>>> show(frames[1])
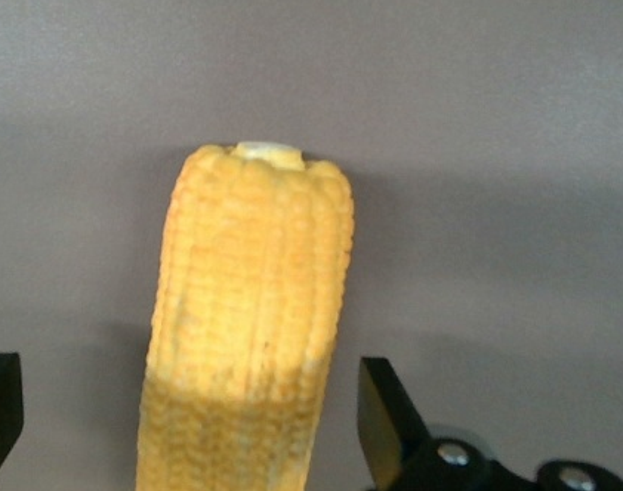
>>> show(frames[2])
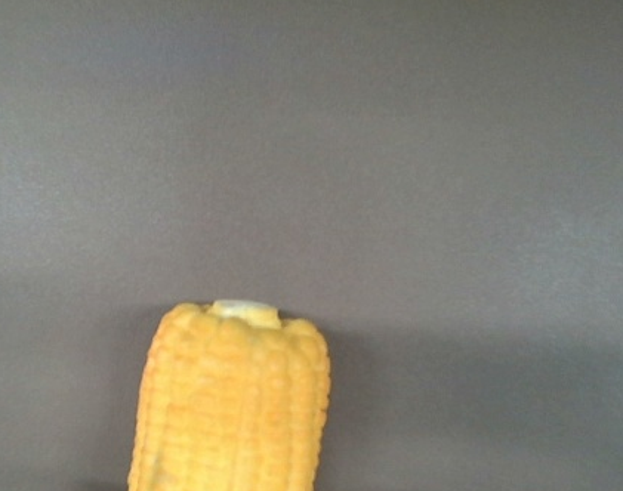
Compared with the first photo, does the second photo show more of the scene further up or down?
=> up
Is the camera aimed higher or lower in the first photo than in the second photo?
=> lower
